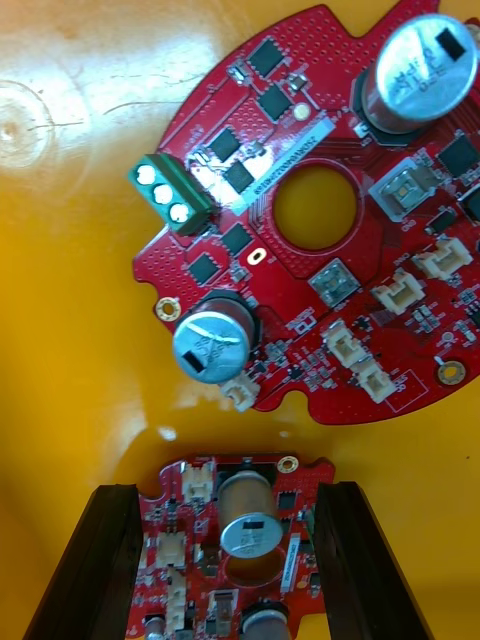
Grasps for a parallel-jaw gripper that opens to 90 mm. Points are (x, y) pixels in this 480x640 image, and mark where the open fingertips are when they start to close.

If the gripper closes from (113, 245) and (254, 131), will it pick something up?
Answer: Yes

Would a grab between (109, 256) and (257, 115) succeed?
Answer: Yes

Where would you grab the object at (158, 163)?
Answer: [[134, 240], [233, 144]]

